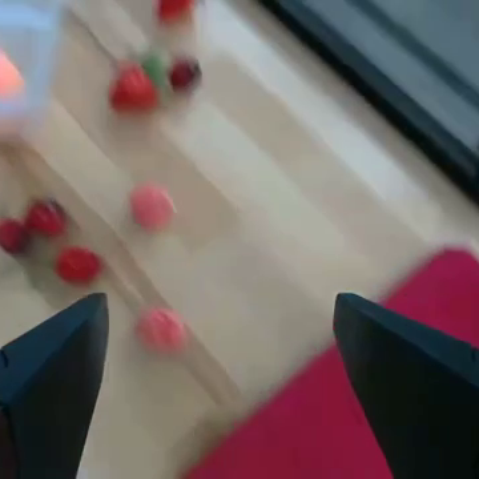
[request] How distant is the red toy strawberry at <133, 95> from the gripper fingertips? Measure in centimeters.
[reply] About 22.3 centimeters
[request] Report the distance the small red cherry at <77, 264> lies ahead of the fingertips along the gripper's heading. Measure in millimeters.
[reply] About 135 millimeters
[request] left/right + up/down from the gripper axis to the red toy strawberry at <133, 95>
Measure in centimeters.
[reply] Left 5.1 centimeters, up 4.5 centimeters
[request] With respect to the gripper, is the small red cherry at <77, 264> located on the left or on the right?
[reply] Left
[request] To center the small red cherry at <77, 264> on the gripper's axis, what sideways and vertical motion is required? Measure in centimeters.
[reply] Left 7.8 centimeters, down 4.6 centimeters
